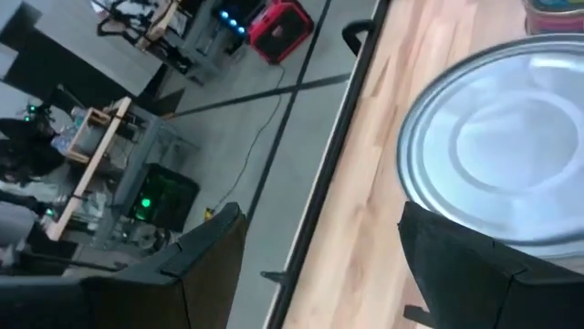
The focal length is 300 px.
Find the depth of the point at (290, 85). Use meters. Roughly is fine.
2.41 meters

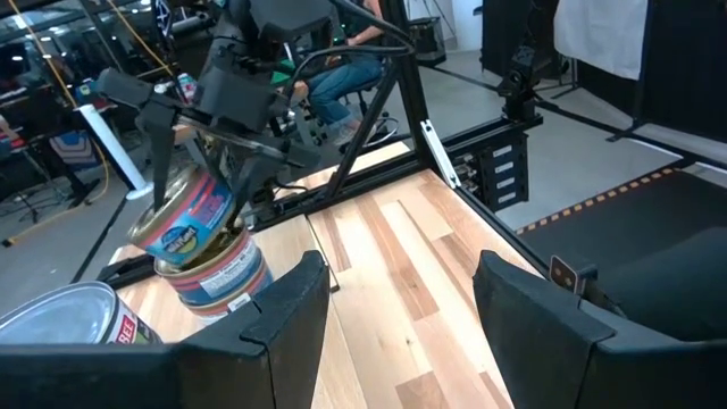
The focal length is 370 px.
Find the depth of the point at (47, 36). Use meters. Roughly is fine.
3.35 meters

